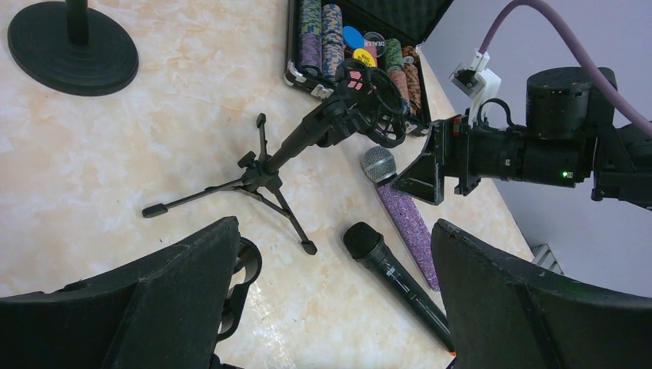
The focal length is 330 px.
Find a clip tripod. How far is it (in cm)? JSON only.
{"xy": [351, 113], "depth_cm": 27.9}
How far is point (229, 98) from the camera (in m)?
0.443
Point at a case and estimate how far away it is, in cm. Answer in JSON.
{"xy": [404, 19], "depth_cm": 67.2}
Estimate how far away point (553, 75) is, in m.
0.315
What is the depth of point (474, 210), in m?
0.669
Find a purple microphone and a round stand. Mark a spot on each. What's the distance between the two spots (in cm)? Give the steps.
Purple microphone: at (379, 163), depth ≈ 51.4 cm
Round stand: at (71, 46), depth ≈ 33.6 cm
Gap across the image ≈ 35.8 cm
Depth gap = 51.4 − 33.6 = 17.8 cm
Total distance = √(gap across the image² + depth gap²) = √(35.8² + 17.8²) = 40.0 cm
